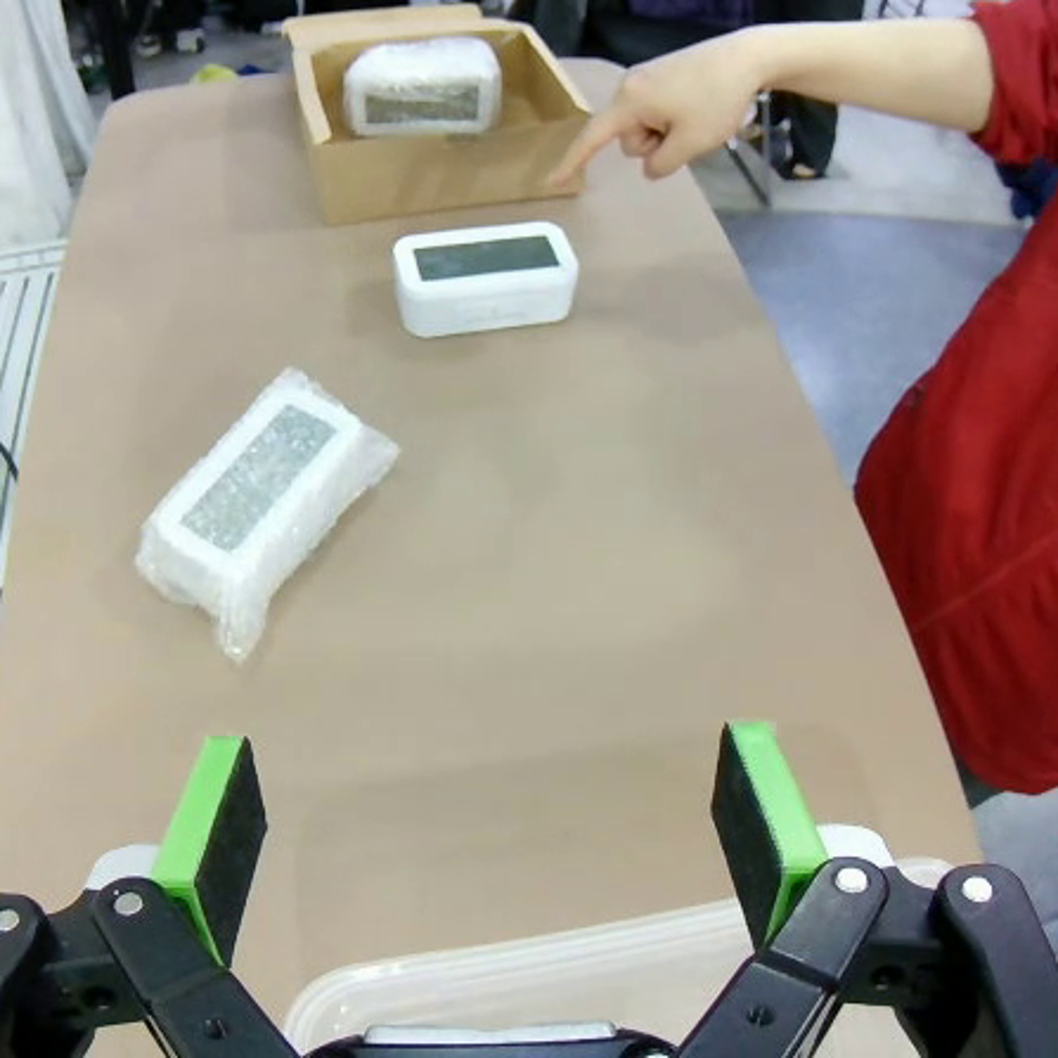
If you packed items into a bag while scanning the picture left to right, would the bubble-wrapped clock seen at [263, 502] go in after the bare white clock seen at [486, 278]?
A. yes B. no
B. no

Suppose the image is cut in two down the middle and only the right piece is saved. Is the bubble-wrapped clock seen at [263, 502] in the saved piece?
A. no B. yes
A. no

